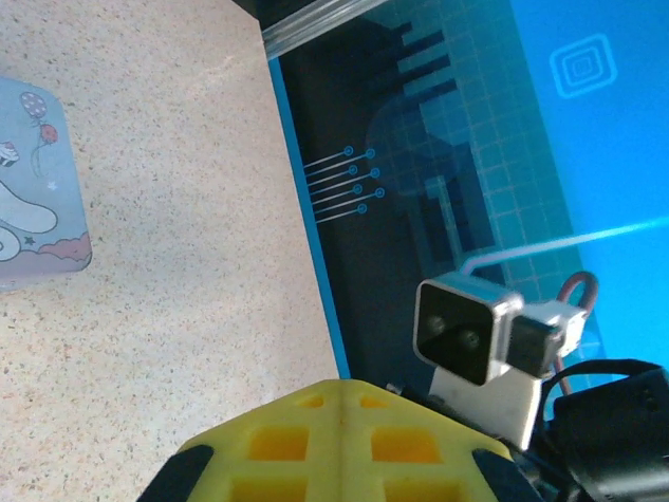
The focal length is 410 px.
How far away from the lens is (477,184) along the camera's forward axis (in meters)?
0.667

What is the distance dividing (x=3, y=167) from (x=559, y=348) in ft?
1.044

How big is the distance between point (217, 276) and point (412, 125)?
42.7 cm

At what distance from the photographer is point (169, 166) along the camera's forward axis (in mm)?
473

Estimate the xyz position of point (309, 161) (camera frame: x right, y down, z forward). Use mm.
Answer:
(-49, -173, 796)

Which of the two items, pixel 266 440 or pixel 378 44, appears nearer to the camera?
pixel 266 440

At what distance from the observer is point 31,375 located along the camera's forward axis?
0.979ft

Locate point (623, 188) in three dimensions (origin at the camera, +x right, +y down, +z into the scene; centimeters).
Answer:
(41.2, -8.9, 58.0)

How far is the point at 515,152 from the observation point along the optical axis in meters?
0.641

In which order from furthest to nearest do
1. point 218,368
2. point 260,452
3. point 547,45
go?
1. point 547,45
2. point 218,368
3. point 260,452

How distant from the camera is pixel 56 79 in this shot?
37.1 centimetres

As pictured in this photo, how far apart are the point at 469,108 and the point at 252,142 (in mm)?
356

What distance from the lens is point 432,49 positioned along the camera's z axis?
0.690 m

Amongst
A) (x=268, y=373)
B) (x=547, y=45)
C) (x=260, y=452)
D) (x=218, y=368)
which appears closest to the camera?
(x=260, y=452)

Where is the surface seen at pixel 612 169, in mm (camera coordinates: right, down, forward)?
(401, -117, 585)

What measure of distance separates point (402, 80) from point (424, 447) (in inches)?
28.81

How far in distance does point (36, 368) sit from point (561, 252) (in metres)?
0.651

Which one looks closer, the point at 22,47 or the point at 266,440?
the point at 266,440

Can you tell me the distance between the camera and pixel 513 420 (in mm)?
184

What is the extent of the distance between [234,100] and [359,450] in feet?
2.093

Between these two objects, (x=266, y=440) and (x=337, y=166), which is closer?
(x=266, y=440)

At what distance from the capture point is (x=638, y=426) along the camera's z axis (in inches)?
7.72

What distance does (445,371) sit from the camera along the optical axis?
20.2cm
